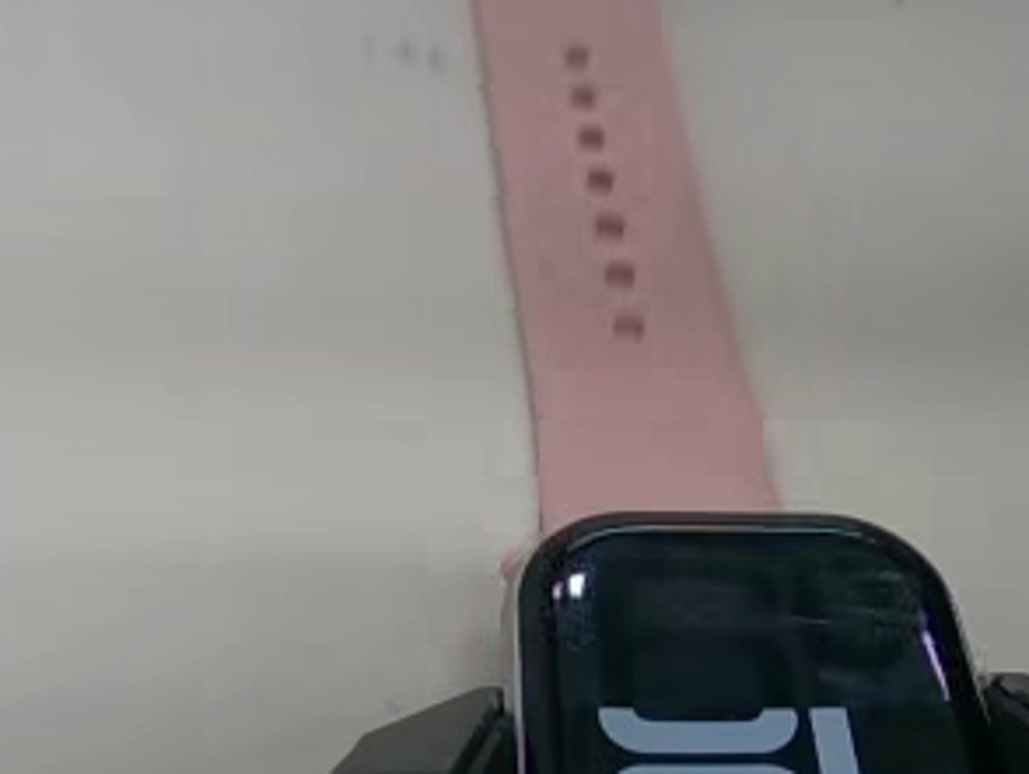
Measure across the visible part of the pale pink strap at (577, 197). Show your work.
True size ≈ 2.2 cm
Edges: (501, 208), (695, 182)
Apparent size = √((695 − 501)² + (208 − 182)²) = 196 px
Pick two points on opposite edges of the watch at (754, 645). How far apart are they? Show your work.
True size ≈ 3.4 cm
Edges: (508, 701), (951, 601)
Apparent size = √((951 − 508)² + (701 − 601)²) = 454 px
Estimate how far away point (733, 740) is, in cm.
9.3
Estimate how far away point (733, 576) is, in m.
0.102
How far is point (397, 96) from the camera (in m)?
0.158
